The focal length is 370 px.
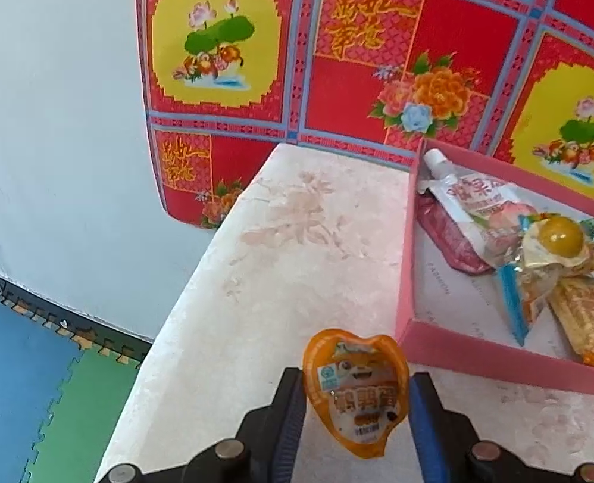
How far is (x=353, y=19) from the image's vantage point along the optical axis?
0.213 meters

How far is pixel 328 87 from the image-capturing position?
0.834 ft

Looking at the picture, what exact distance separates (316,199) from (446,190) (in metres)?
0.083

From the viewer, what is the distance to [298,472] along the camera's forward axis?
12.2 centimetres

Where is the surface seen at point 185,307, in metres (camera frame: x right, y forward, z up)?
(-0.056, 0.173, -0.031)

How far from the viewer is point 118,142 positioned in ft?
1.154

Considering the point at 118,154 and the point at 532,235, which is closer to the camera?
the point at 532,235

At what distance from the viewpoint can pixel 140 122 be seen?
32.6cm

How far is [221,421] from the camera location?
0.436 feet

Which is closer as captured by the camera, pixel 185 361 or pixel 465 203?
pixel 185 361

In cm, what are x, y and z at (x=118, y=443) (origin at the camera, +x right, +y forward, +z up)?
(-7.8, 12.2, -7.9)

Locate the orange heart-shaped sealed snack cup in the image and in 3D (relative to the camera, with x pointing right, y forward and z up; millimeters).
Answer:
[357,392], at (19, 110, -49)

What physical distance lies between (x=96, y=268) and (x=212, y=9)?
1.504 ft

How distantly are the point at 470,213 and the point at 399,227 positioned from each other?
49mm

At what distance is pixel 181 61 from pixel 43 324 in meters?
0.846

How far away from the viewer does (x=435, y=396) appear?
0.302 feet

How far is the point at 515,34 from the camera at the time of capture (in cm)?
18.2

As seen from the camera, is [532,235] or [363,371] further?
[532,235]
